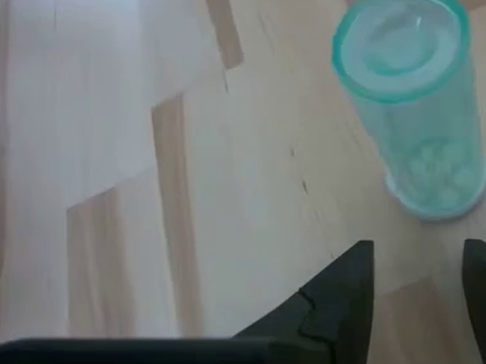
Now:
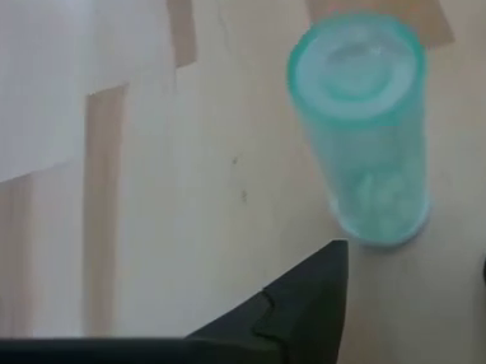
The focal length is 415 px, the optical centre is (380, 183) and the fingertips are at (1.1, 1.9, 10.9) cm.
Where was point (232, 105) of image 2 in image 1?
[281, 99]
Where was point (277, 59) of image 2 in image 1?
[320, 46]
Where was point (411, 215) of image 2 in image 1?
[471, 184]
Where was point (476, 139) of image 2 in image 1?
out of view
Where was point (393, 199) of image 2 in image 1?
[451, 170]
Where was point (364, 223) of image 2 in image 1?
[423, 197]
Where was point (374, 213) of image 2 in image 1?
[432, 186]
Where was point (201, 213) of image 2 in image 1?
[267, 206]
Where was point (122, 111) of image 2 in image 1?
[183, 118]
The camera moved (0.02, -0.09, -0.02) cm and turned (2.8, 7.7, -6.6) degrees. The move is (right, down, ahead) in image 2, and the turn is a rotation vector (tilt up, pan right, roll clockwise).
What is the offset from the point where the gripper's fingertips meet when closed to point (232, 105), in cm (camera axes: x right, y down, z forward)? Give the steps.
In image 1: (281, 99)
Lens distortion: small
Corrected for the turn = (281, 99) rotated by (-2.8, -7.7, 6.6) degrees = (231, 103)
Disparity in y = 103 - 105 = -2 px, too small to triangulate
Depth ≈ 14.1 cm
Right of the camera = (x - centre x) * depth / focal length = (232 - 380) * 14.1 / 415 = -5.0 cm
Down from the camera = (y - centre y) * depth / focal length = (105 - 183) * 14.1 / 415 = -2.7 cm
Offset = (right, down, depth) - fingertips = (-5.0, -2.7, 14.1) - (1.1, 1.9, 10.9) = (-6.1, -4.6, 3.2) cm
Between the fingers? no
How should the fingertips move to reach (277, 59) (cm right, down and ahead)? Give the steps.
In image 1: (320, 46)
Lens distortion: small
Corrected for the turn = (320, 46) rotated by (-2.8, -7.7, 6.6) degrees = (278, 56)
Disparity in y = 56 - 59 = -3 px, too small to triangulate
Depth ≈ 14.6 cm
Right of the camera = (x - centre x) * depth / focal length = (277 - 380) * 14.6 / 415 = -3.6 cm
Down from the camera = (y - centre y) * depth / focal length = (59 - 183) * 14.6 / 415 = -4.4 cm
Offset = (right, down, depth) - fingertips = (-3.6, -4.4, 14.6) - (1.1, 1.9, 10.9) = (-4.7, -6.3, 3.7) cm
Between the fingers? no
